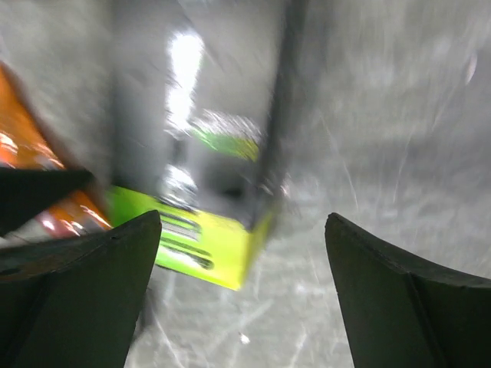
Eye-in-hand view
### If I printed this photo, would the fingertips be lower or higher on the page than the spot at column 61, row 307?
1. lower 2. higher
2.

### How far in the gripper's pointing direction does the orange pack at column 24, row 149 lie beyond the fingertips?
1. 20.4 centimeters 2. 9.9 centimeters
2.

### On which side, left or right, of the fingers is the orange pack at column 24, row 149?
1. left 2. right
1.

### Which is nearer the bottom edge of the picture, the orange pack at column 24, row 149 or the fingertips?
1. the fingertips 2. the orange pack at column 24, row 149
1.

